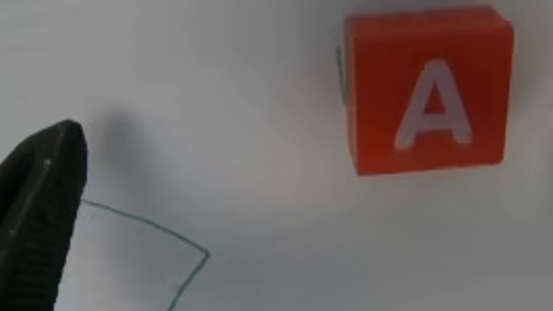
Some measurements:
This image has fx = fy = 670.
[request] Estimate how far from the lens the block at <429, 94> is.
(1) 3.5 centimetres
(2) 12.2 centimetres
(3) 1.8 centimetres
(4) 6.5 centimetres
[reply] 2
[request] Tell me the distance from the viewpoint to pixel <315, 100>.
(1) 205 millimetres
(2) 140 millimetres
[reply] 2
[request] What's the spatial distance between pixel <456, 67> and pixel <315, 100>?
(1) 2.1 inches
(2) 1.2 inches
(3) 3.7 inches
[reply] 2
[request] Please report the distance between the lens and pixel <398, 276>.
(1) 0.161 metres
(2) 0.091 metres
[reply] 1
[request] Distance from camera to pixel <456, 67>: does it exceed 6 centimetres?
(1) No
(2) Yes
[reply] 2
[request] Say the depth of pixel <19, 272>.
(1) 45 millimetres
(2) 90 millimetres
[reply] 2
